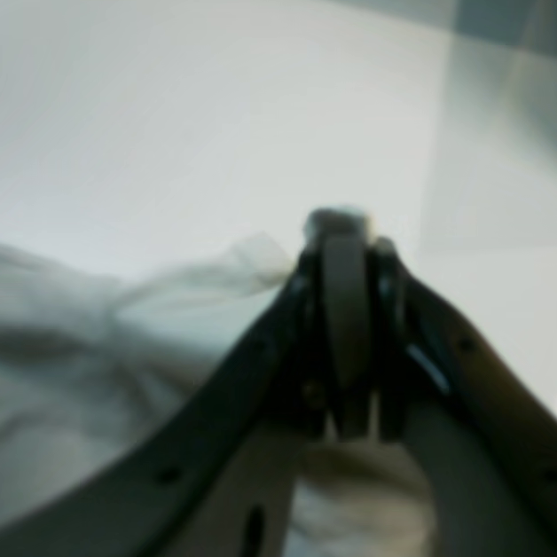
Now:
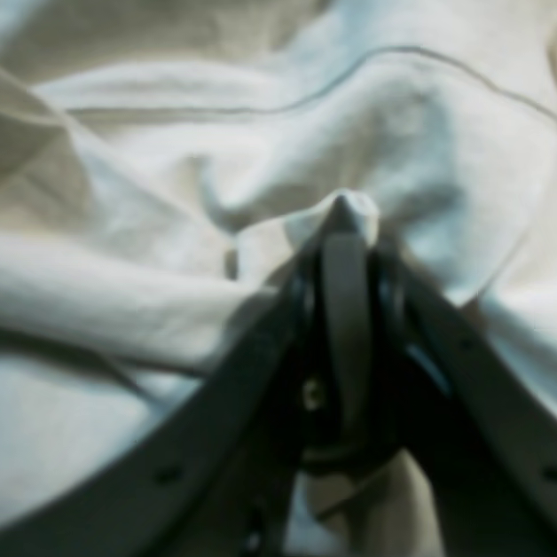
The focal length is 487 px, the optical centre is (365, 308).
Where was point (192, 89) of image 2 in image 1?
out of view
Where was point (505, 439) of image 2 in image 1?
on the gripper
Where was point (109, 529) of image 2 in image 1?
on the gripper
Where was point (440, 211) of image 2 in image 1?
out of view
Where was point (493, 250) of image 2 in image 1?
out of view
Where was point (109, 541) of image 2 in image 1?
on the gripper
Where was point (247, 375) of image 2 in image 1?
on the gripper
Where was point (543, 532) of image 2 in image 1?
on the gripper
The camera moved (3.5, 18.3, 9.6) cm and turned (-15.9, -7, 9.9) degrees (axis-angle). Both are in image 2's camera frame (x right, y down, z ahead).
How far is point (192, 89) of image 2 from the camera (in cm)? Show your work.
Same point in image 1: out of view, so can't triangulate
Depth ≈ 13.7 cm
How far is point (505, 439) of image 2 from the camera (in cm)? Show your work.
Same point in image 1: it moves with the camera, so can't triangulate
Depth ≈ 6.3 cm
